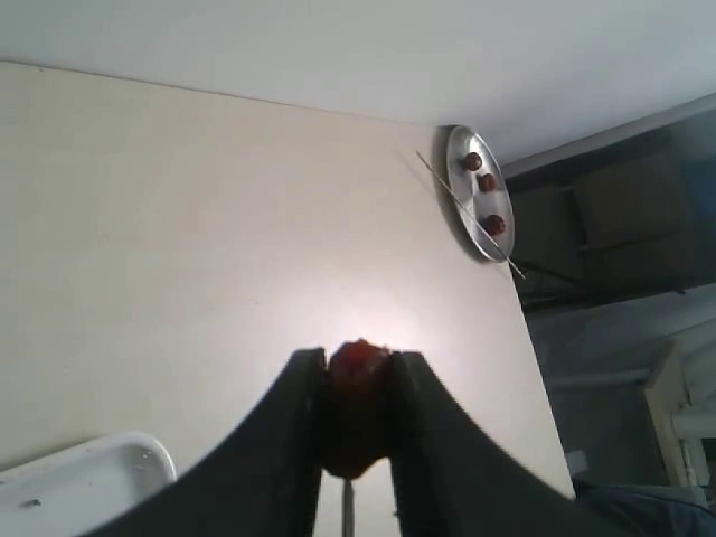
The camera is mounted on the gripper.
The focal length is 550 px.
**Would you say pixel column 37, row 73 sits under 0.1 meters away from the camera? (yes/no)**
No.

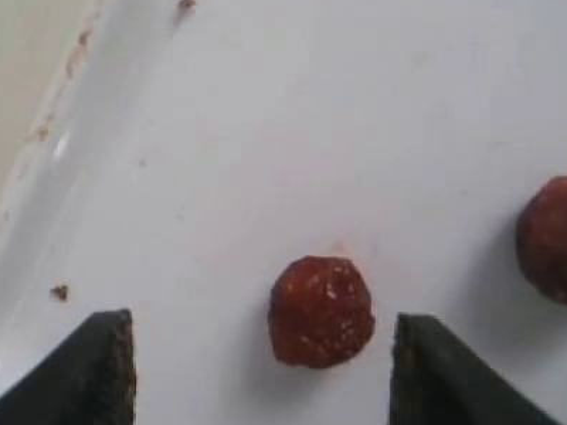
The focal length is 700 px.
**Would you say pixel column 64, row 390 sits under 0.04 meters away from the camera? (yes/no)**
No.

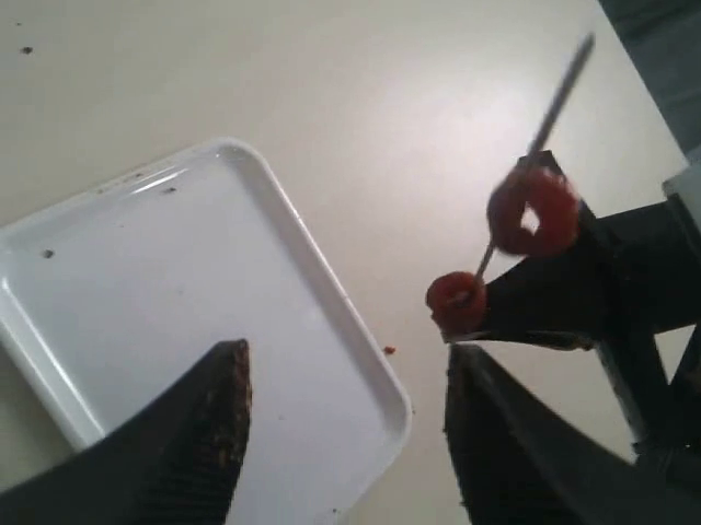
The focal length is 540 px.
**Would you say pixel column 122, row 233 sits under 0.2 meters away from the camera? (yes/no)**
No.

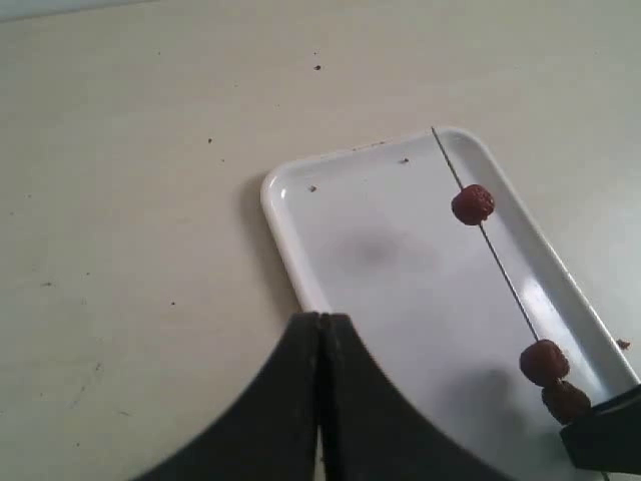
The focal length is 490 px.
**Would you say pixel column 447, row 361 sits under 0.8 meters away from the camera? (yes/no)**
Yes.

